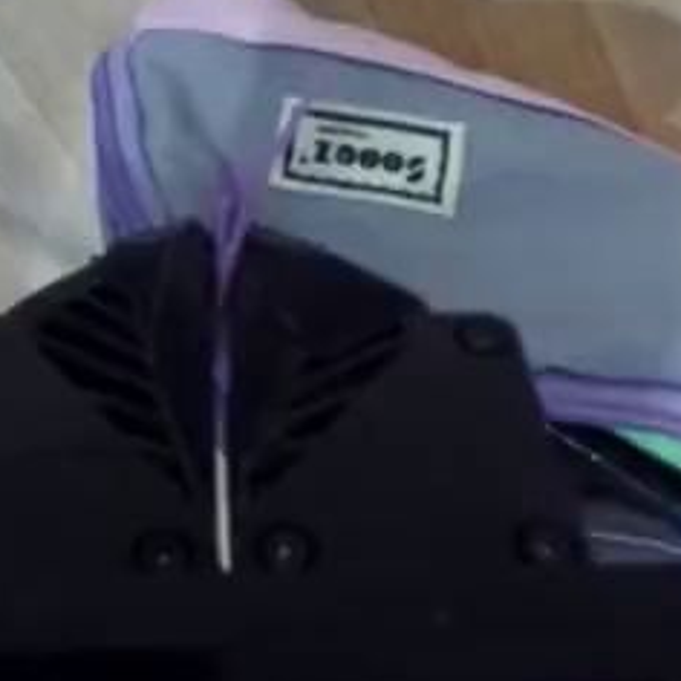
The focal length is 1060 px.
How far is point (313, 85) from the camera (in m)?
0.230
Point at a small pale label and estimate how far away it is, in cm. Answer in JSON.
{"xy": [376, 157], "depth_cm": 22.2}
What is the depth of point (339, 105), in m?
0.228
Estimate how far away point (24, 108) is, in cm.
28.7
